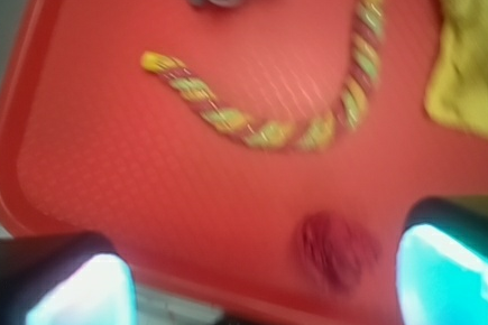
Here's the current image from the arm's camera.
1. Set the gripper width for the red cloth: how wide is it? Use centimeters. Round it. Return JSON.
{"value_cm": 5}
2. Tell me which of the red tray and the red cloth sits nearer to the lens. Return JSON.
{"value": "red cloth"}
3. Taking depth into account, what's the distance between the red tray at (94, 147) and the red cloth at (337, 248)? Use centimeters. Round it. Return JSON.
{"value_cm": 17}
